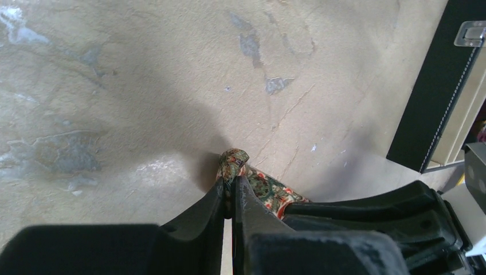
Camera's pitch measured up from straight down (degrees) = 40 degrees
